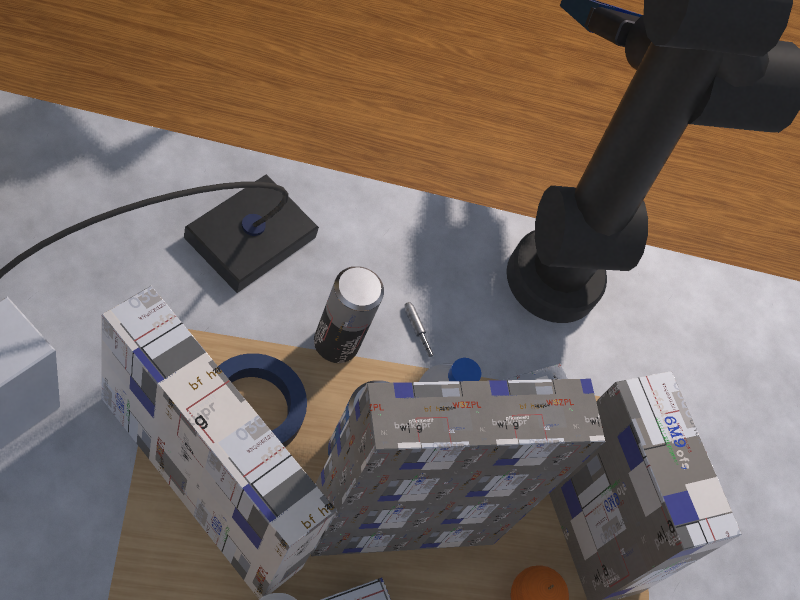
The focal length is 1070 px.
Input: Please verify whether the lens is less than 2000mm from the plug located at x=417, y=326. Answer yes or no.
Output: Yes.
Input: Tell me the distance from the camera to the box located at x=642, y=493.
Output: 1012mm.
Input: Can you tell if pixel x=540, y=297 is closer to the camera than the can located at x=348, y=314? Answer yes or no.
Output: No.
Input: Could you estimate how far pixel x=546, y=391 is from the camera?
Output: 906mm.
